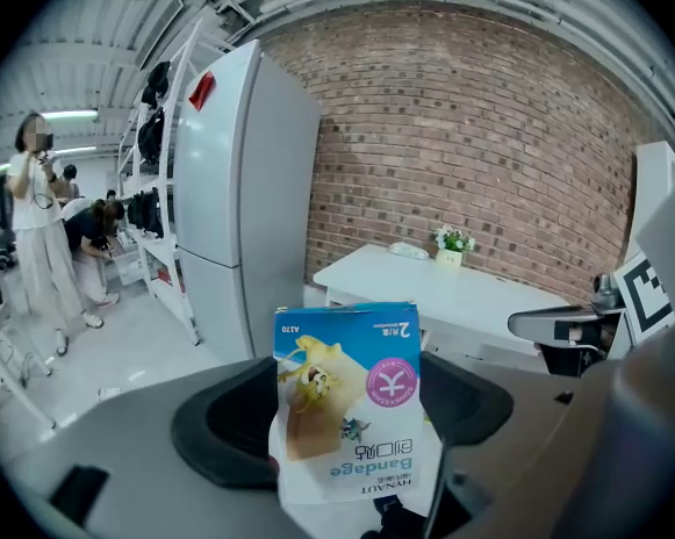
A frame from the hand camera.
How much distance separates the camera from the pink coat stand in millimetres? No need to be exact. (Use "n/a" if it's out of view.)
n/a
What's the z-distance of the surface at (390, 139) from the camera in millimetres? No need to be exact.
Around 776 mm.
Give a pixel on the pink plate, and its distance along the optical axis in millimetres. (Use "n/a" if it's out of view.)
n/a
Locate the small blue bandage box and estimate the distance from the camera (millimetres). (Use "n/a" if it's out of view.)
(349, 403), 77 mm
